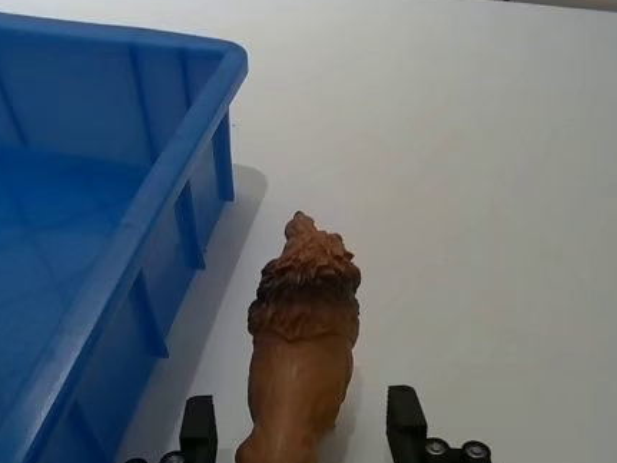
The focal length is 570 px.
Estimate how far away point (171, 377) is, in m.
0.223
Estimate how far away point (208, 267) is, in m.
0.261
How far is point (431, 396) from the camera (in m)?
0.219
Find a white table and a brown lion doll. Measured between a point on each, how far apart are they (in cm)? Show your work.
White table: pixel (546, 209), depth ~ 29.1 cm
Brown lion doll: pixel (298, 354), depth ~ 16.1 cm
Offset across the image ~ 14.2 cm
Depth offset = 29.1 - 16.1 = 13.0 cm
Straight-line distance = sqrt(offset across the image**2 + depth offset**2) = sqrt(14.2**2 + 13.0**2) = 19.3 cm
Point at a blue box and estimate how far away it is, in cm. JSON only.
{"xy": [46, 30], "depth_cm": 25.9}
